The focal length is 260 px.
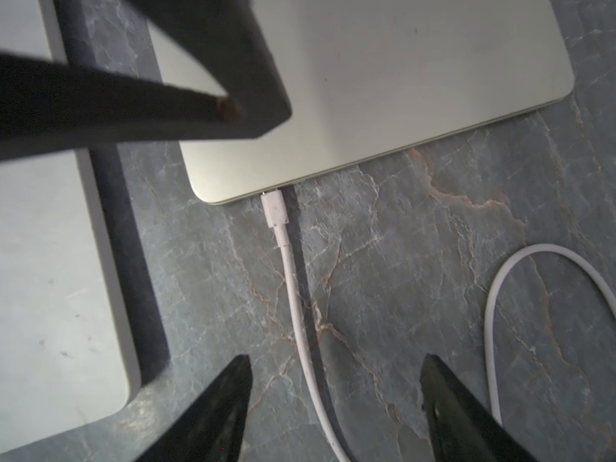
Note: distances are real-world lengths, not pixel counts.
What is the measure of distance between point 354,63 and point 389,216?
0.242ft

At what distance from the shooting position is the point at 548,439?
0.430 ft

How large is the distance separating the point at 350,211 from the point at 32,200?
0.143 metres

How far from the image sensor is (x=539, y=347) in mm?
132

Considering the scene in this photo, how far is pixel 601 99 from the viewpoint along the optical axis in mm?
135

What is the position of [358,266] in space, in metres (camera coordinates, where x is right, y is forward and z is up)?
(0.027, 0.135, -0.017)

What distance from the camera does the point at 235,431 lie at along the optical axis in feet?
0.288

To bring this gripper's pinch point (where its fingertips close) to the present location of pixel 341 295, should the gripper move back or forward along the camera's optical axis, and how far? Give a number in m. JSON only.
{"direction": "forward", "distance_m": 0.039}

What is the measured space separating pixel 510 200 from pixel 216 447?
6.59 inches

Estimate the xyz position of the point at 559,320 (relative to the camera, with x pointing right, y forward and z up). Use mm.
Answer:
(141, 132, -47)

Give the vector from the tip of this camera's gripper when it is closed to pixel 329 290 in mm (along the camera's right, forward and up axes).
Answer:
(2, 39, 20)

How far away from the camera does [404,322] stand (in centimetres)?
13.4

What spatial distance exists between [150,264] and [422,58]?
0.549 ft

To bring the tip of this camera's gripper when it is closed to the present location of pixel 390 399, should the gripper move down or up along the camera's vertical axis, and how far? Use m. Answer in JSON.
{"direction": "down", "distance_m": 0.033}

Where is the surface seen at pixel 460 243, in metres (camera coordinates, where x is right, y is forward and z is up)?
(0.083, 0.134, -0.006)

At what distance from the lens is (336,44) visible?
0.126 m

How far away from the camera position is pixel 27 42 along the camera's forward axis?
0.417 ft

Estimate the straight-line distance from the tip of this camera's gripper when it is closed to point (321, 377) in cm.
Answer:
4.4

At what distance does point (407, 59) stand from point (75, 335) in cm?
19.5

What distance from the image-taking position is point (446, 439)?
0.078 meters

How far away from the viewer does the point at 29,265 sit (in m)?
0.125

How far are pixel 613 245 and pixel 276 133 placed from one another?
19.8 cm
